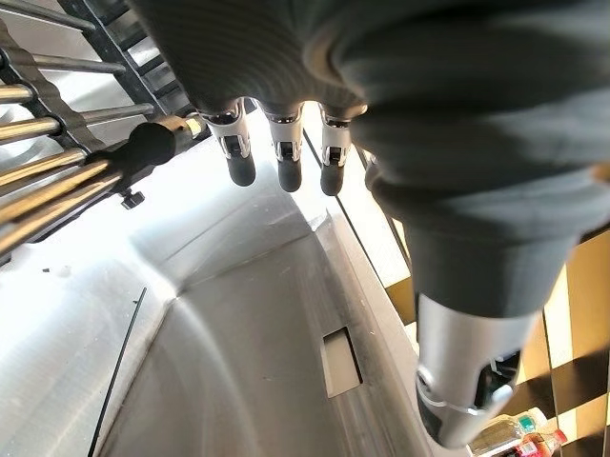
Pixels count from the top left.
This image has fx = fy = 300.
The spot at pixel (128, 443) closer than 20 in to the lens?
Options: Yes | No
Yes
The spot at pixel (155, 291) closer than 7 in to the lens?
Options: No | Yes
No
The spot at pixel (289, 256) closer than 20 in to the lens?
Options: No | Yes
Yes
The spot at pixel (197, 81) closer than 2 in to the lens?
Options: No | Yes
No
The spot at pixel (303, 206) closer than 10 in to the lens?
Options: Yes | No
No
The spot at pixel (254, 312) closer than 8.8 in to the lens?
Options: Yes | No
No
